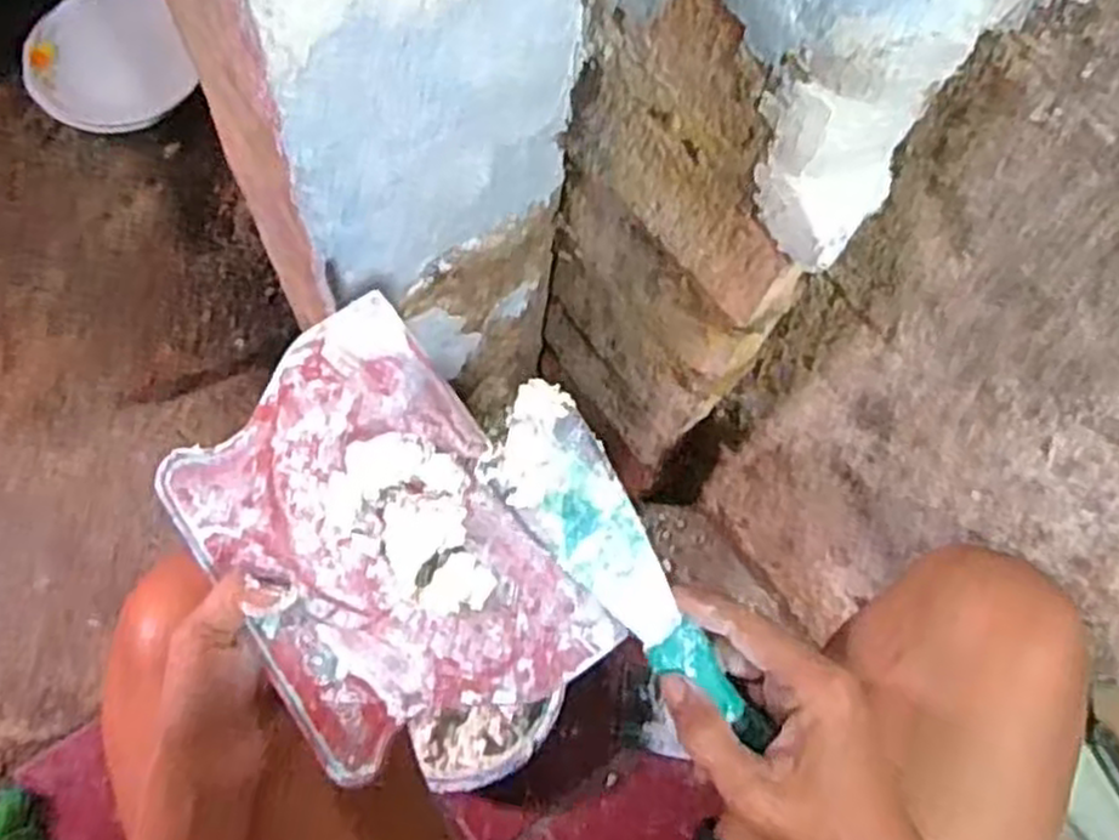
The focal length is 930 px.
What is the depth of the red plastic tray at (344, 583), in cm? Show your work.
Opposite edges: (290, 346), (543, 699)
Physical size parallel to the image plane ≈ 20.2 cm
Size in pixels = sqrt((543 - 290)^2 + (699 - 346)^2) = 434 px
Depth = focal length * physical size / size in pixels = 930 * 20.2 / 434 = 43.3 cm
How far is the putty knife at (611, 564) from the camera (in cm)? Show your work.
Opposite edges: (524, 382), (752, 749)
Physical size parallel to the image plane ≈ 17.9 cm
Size in pixels = sqrt((752 - 524)^2 + (749 - 382)^2) = 432 px
Depth = focal length * physical size / size in pixels = 930 * 17.9 / 432 = 38.5 cm
